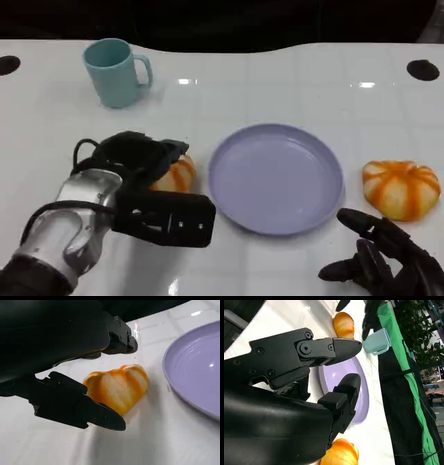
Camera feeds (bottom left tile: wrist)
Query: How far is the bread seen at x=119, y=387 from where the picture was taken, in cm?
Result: 17.1 cm
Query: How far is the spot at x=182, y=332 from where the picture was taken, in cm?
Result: 29.2 cm
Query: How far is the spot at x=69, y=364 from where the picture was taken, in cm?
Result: 37.0 cm
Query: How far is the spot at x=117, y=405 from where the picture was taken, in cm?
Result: 16.6 cm
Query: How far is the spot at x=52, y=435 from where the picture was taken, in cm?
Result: 20.4 cm
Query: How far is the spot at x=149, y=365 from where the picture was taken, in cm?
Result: 24.7 cm
